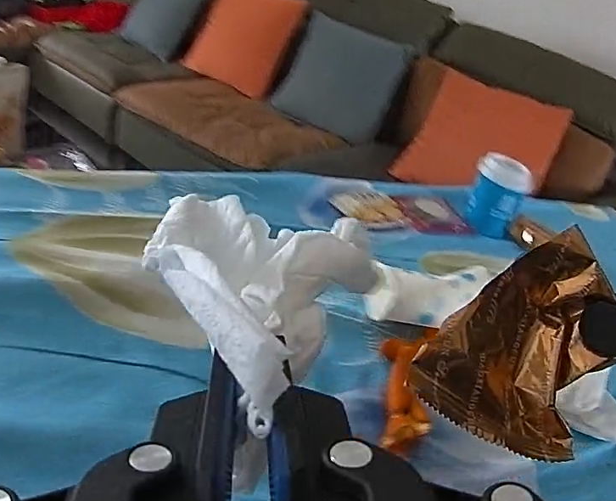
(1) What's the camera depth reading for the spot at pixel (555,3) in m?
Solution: 1.54 metres
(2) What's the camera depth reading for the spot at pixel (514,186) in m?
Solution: 0.50 metres
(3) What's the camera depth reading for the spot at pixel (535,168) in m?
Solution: 1.33 metres
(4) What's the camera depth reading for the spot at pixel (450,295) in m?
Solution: 0.32 metres
